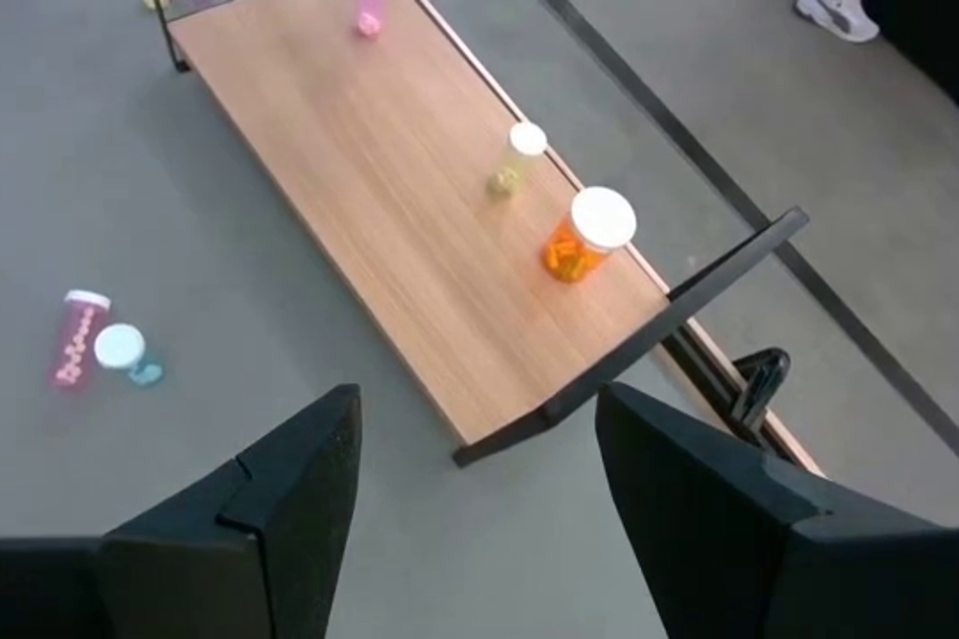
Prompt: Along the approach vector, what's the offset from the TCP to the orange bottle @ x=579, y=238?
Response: It's 0.273 m.

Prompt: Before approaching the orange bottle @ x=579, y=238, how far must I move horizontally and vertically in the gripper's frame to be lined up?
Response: You'd move 0.080 m right and 0.029 m down.

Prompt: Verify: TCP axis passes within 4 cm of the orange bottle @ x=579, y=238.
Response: nope

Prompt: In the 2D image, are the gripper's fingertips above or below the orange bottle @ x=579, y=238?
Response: The gripper's fingertips appear below the orange bottle @ x=579, y=238 in the 2D image.

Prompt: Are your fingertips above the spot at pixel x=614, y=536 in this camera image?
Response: Yep.

